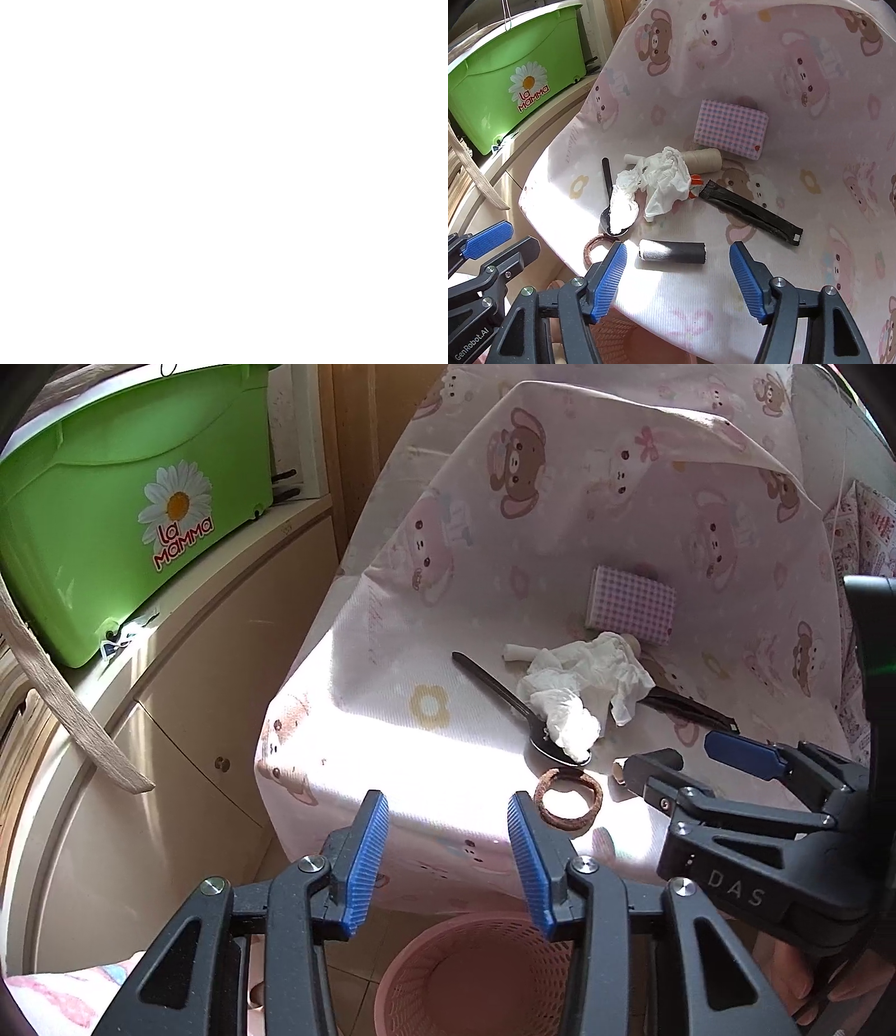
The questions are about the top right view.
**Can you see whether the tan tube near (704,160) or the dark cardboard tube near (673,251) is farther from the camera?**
the tan tube

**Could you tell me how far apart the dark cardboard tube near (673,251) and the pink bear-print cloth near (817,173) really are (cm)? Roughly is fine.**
The distance is about 19 cm.

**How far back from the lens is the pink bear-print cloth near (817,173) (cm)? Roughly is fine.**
17 cm.

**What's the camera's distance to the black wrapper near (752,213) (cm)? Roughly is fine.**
Depth: 15 cm.

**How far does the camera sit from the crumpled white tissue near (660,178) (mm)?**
Around 148 mm.

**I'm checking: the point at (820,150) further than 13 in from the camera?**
No.

